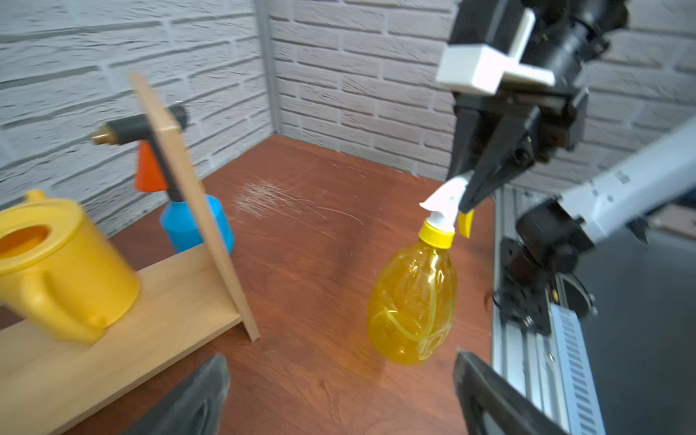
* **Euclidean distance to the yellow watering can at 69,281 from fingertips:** 11.8 in
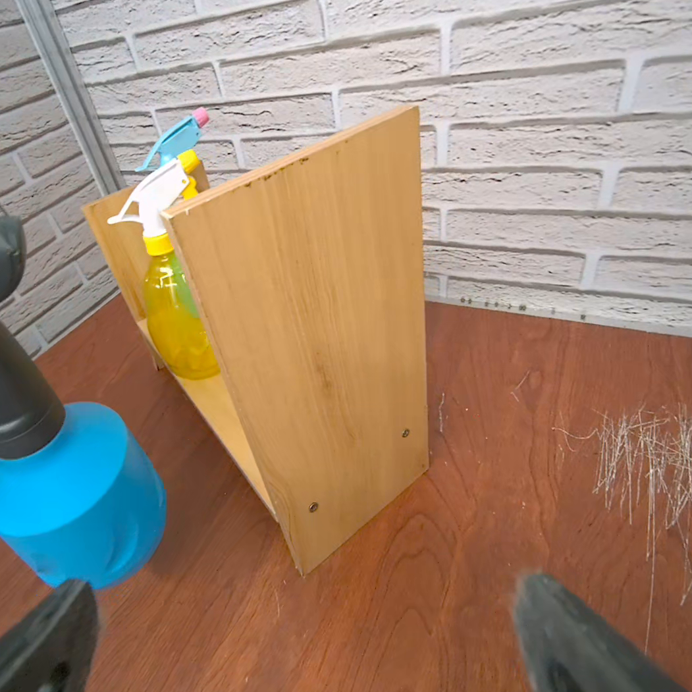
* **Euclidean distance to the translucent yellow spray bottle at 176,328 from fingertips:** 14.7 in
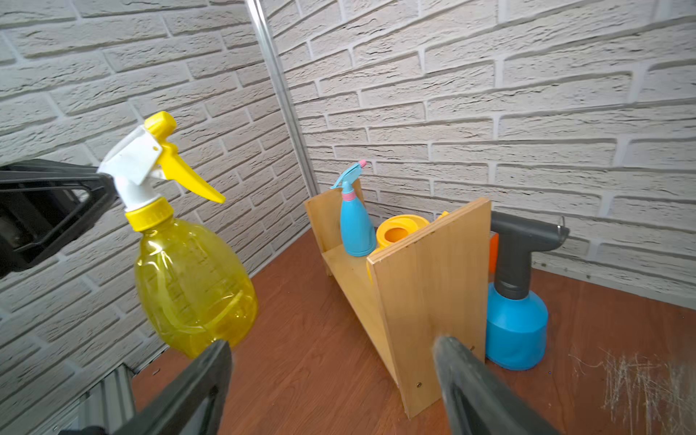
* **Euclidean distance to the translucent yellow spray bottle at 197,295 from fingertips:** 6.2 in
